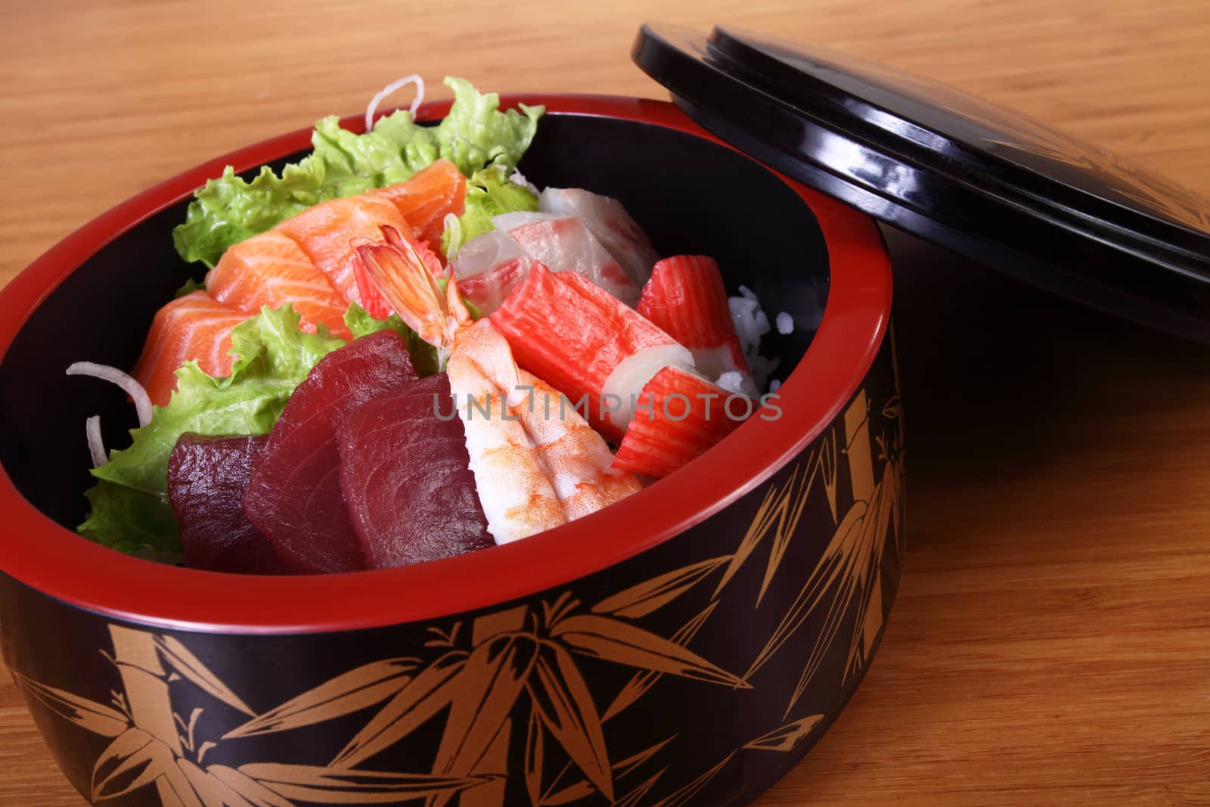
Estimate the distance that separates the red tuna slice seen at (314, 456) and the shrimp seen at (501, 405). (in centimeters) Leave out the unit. 4.2
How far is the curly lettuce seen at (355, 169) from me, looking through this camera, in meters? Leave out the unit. 0.472
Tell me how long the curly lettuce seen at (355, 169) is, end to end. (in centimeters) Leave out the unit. 10.6
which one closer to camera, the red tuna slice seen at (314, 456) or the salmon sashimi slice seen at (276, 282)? red tuna slice
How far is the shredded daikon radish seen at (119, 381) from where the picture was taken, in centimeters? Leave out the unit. 40.7
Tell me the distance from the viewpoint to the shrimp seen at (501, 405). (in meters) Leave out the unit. 0.354
